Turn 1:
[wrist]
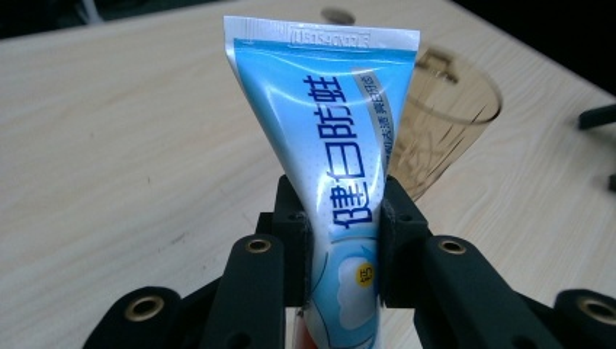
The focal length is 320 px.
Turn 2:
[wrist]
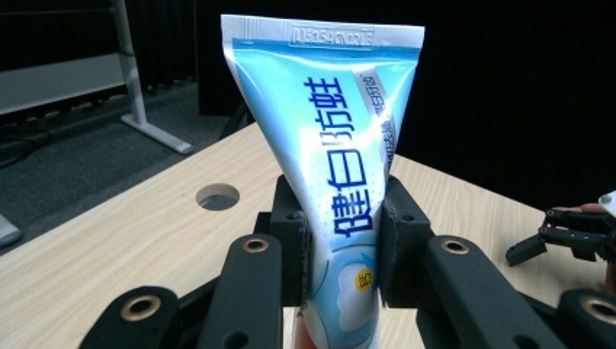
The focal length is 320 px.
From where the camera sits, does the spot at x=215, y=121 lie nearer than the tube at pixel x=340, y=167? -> No
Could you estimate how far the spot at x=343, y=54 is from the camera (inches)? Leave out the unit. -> 3.7
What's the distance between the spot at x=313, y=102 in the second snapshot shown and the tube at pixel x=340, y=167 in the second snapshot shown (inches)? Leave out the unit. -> 0.8
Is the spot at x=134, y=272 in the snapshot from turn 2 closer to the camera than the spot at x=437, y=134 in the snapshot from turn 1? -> No
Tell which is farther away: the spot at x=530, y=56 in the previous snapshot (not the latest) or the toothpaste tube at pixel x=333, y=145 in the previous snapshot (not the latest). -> spot at x=530, y=56 in the previous snapshot (not the latest)
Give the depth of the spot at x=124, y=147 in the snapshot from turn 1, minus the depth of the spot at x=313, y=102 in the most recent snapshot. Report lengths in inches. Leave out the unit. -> 5.9
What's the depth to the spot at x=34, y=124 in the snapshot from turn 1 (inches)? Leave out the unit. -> 9.2
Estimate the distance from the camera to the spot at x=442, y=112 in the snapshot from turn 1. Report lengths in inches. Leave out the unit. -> 9.1
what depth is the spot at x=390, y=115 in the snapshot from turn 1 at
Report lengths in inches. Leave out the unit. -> 3.6
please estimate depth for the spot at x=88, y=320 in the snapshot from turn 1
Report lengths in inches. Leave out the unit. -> 6.6
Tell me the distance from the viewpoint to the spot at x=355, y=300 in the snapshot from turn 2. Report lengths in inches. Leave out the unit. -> 3.3
